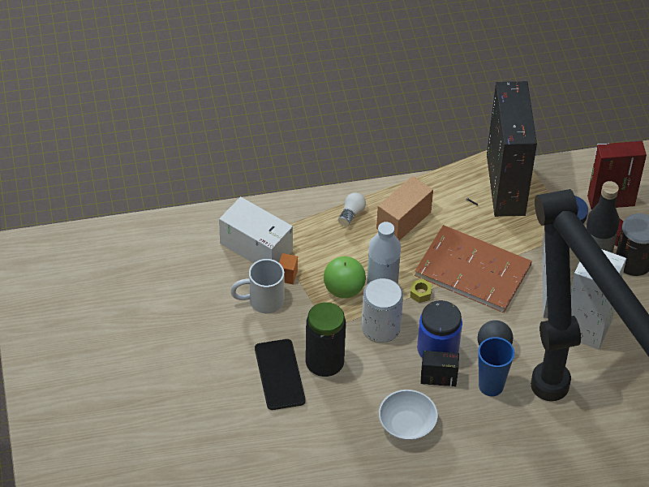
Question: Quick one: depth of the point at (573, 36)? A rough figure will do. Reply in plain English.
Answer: 18 feet or so.

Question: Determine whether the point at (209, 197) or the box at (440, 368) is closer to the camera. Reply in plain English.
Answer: The box at (440, 368) is in front.

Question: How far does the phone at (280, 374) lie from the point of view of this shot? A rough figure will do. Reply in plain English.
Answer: 12 feet, roughly.

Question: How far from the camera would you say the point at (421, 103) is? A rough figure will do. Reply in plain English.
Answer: 17 feet, roughly.

